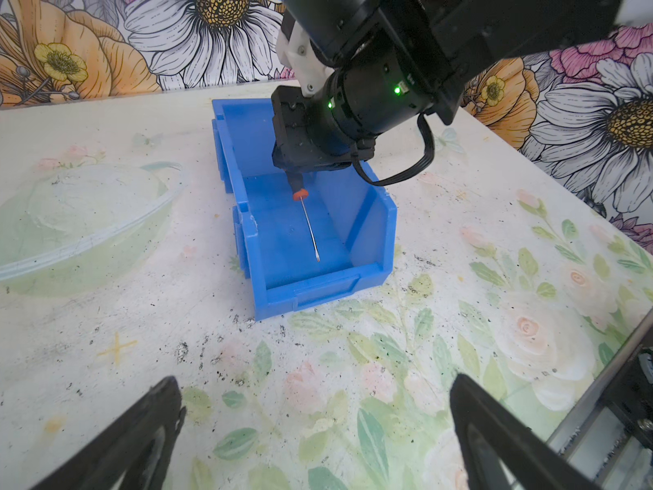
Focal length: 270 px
**How far do you reckon the surface at (x=87, y=120) is from the surface at (x=538, y=320)?**
roughly 73.3 cm

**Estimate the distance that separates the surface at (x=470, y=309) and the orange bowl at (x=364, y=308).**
not found

**Could you check if the pastel floral-print tabletop at (x=63, y=339) is closer to the camera than 17 cm?**
no

**What is the Euclidean distance between the surface at (x=0, y=317) and the rectangular bright blue plastic bin at (x=367, y=212)?**
roughly 38.4 cm

**is the surface at (x=405, y=255) behind the surface at (x=621, y=55) depth-wise**
no

